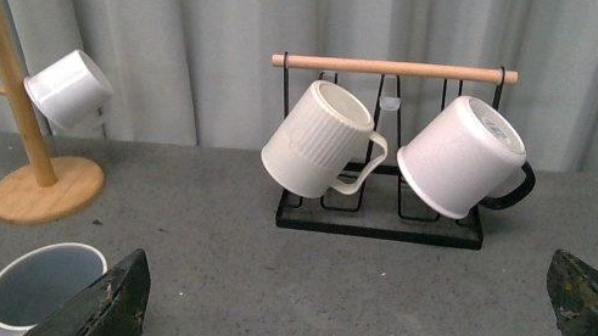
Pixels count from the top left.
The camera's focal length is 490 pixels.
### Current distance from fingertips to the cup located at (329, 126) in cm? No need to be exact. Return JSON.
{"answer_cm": 36}

